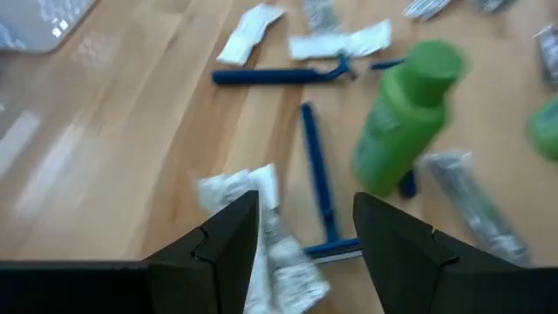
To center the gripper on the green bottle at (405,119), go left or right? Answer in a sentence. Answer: Relative to the end effector, the green bottle at (405,119) falls on the right.
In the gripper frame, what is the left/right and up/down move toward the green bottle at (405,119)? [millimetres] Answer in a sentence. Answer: Aligning the claw with the green bottle at (405,119) in the end effector's frame takes 44 mm to the right and 30 mm up.
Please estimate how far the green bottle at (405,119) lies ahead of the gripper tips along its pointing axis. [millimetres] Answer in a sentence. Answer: Along the tool axis, the green bottle at (405,119) sits beyond the tool tip by 24 mm.
